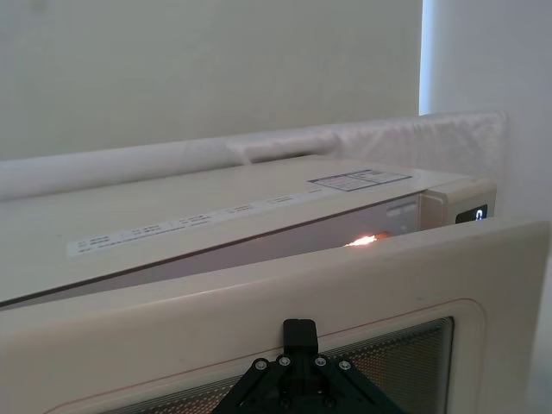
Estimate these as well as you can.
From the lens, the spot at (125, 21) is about 0.498 m away.
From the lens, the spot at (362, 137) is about 0.623 m away.
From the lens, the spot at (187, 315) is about 0.161 m away.
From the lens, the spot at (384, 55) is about 0.805 m away.
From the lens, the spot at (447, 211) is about 0.299 m away.
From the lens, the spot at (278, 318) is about 0.172 m away.
